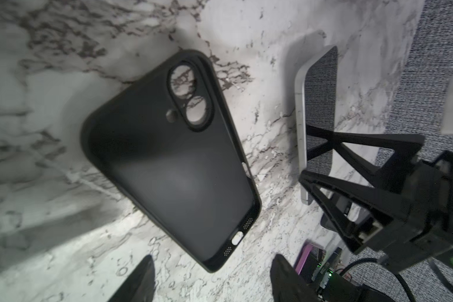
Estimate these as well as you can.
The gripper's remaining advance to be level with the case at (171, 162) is 2 inches.
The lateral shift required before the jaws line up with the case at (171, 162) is 1 inch to the left.
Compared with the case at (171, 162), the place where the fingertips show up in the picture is lower.
